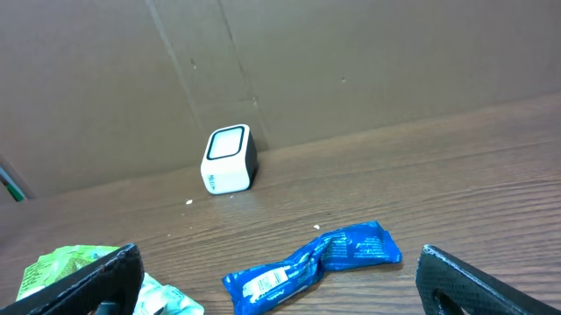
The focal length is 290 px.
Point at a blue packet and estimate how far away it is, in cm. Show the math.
Location: (355, 246)
Endpoints: (231, 296), (390, 237)
Span in the image = sqrt((390 - 231)^2 + (296 - 237)^2) = 170 px
Physical span ≈ 17.9 cm
Depth = focal length * physical span / span in the image = 290 * 17.9 / 170 = 30.5 cm
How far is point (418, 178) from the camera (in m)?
0.414
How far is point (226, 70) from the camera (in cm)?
60.0
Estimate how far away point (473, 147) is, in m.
0.443
